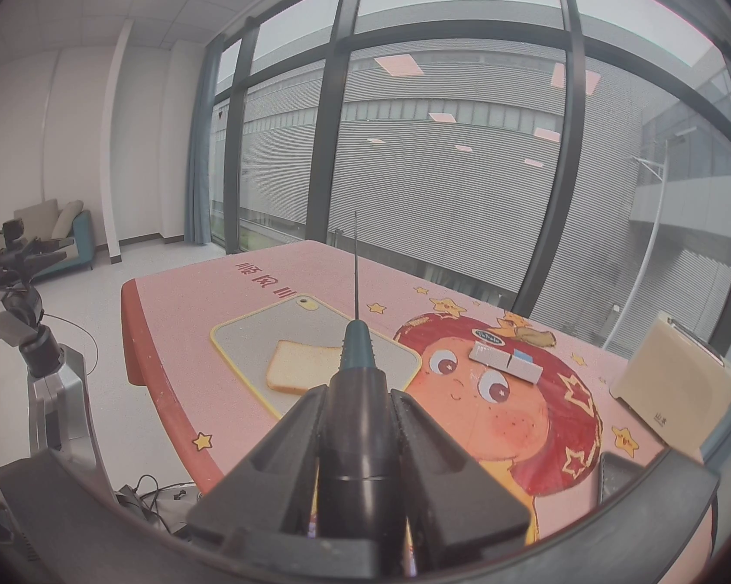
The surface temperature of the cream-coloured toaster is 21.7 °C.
Question: What's the camera's distance to the bread at (301, 366)? I need it in inches.
Answer: The bread at (301, 366) sits about 10.3 inches away.

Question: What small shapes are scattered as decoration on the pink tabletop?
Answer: Yellow stars

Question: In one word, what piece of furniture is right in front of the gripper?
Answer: Table

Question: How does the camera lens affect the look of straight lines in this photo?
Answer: The wide-angle lens makes straight lines look curved, especially near the edges.

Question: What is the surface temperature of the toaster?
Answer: The toaster's surface temperature is 21.7 °C.

